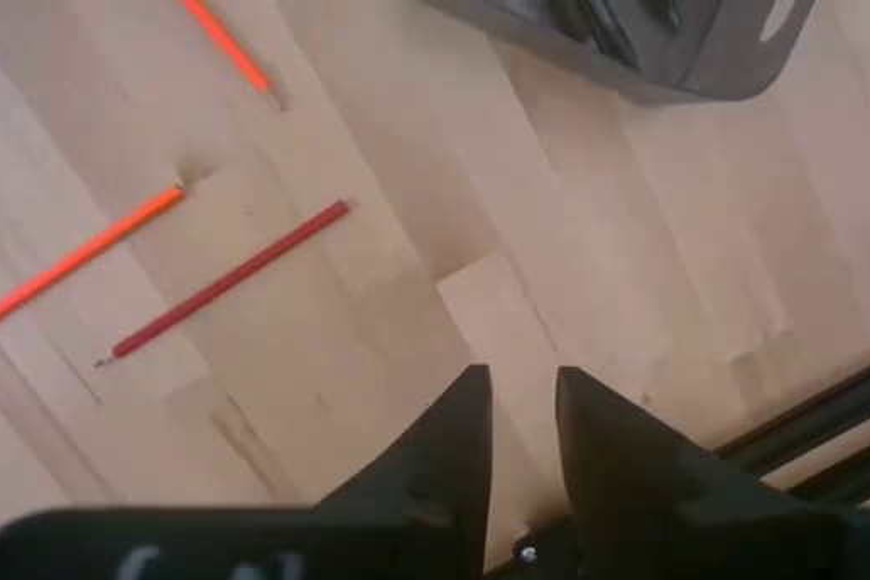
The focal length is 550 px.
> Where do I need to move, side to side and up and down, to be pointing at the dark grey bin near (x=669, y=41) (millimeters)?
right by 96 and up by 86
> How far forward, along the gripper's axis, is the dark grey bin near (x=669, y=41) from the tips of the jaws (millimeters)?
247
